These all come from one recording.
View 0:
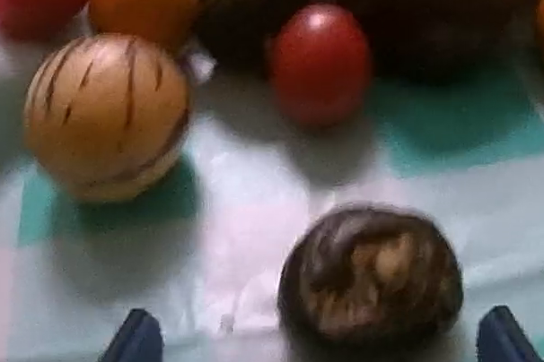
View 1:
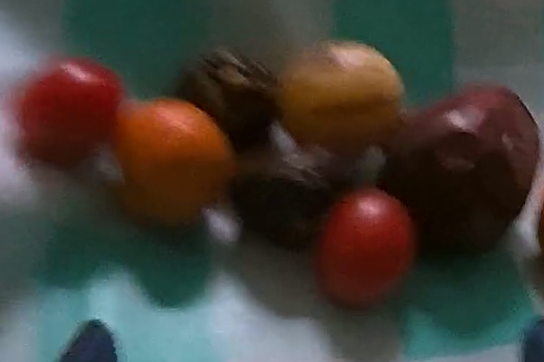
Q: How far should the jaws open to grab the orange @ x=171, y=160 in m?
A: 0.039
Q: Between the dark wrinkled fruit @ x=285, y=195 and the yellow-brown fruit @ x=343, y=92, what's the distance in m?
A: 0.044
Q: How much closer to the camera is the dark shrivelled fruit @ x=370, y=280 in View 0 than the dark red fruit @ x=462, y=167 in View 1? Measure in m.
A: 0.062
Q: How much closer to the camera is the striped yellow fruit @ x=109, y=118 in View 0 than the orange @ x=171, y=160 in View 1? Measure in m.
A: 0.044
